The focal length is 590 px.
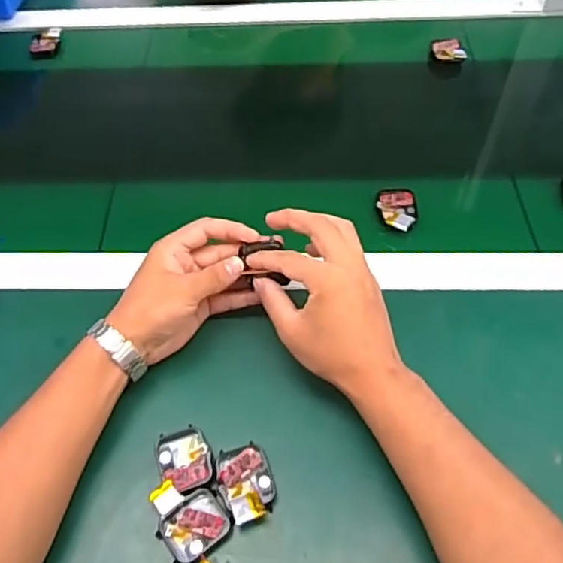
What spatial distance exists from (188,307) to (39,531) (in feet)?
0.59

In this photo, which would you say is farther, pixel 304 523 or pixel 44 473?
pixel 304 523

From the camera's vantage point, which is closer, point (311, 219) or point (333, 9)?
point (311, 219)

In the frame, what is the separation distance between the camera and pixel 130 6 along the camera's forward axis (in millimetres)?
832

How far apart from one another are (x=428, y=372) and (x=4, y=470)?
0.32m

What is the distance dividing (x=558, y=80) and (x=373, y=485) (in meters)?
0.92

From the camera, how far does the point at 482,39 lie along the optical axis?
1.11 metres

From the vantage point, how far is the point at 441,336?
50.5cm

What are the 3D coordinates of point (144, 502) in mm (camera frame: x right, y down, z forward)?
(-97, 155, 419)

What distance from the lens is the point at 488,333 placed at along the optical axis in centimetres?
49.9

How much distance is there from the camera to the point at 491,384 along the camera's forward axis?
1.574 feet

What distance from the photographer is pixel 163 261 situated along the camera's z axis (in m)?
0.45

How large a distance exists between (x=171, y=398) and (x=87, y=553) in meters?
0.12

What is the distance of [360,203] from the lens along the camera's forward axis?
584 millimetres

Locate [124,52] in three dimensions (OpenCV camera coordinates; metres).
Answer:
(-0.219, -0.319, 0.802)

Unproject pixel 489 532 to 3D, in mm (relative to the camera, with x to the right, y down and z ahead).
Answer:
(119, 144, 356)

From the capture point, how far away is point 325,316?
0.42m

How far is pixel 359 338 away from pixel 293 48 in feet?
3.08

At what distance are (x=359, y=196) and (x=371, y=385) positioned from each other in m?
0.24

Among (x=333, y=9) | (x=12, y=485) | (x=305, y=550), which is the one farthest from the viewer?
(x=333, y=9)

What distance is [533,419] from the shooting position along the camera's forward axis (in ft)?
1.51

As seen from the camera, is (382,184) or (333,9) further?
(333,9)

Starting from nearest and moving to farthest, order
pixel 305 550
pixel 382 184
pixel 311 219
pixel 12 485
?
pixel 12 485
pixel 305 550
pixel 311 219
pixel 382 184
